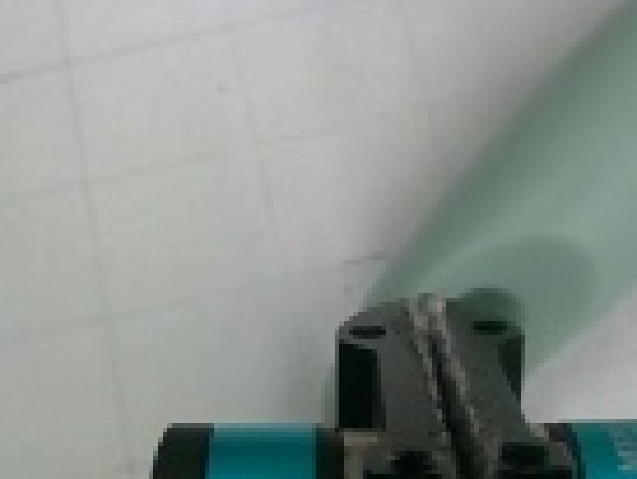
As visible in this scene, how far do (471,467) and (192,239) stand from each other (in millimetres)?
67

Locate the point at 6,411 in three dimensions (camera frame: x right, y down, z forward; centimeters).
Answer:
(-4.0, 2.2, 12.8)

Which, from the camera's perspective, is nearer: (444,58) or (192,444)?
(192,444)

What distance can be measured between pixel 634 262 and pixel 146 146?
0.067 meters

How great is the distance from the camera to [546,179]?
4.43 inches

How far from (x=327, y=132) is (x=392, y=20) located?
20mm

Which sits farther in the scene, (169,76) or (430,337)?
(169,76)

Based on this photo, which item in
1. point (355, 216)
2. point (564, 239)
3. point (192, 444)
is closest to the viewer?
point (192, 444)

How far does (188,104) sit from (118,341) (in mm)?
35

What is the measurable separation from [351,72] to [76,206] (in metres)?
0.042

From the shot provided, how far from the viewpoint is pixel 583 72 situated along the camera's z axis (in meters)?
0.129

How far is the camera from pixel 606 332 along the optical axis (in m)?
0.126

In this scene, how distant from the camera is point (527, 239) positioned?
0.343 feet

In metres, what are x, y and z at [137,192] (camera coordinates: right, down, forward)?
(-0.025, -0.006, 0.139)

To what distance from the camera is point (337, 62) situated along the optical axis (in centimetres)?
14.4

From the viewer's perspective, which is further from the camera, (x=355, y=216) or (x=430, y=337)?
(x=355, y=216)

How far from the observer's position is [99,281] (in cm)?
13.4

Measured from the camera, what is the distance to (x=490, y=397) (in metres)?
0.083

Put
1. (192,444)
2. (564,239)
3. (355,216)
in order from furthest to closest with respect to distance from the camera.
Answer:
(355,216) > (564,239) > (192,444)

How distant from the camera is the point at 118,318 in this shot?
13.2cm

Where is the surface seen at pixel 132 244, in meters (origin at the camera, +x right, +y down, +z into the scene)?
(-0.025, 0.001, 0.136)

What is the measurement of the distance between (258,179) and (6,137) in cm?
3.7

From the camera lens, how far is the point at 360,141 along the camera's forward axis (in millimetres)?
139
